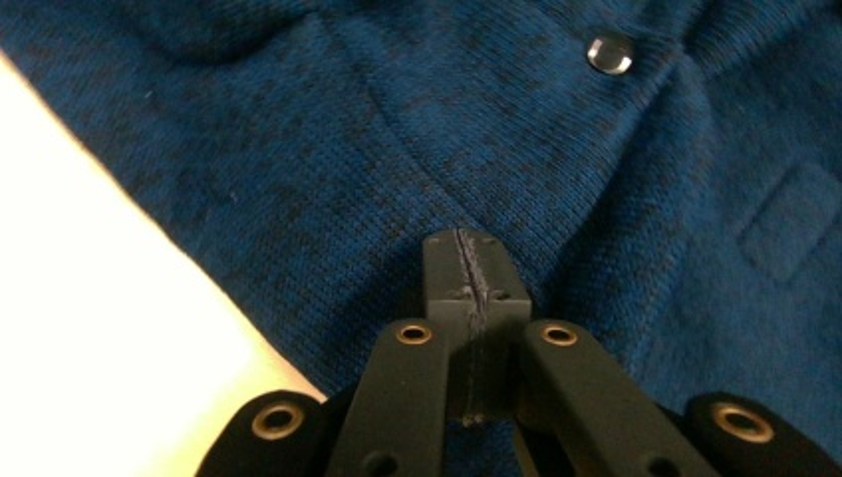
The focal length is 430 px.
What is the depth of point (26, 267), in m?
0.106
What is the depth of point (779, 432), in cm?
5.5
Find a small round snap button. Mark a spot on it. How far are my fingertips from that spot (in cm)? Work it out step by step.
Where the fingertips would meet: pixel (457, 267), depth: about 11.4 cm
Small round snap button: pixel (608, 52), depth: about 12.9 cm
Forward = object depth - fingertip depth = 12.9 - 11.4 = 1.5 cm
Right of the fingertips: about 4.7 cm
Down from the fingertips: about -6.4 cm
Straight-line distance = sqrt(forward^2 + right^2 + down^2) = sqrt(1.5^2 + 4.7^2 + (-6.4)^2) = 8.1 cm
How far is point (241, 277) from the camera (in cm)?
11.1
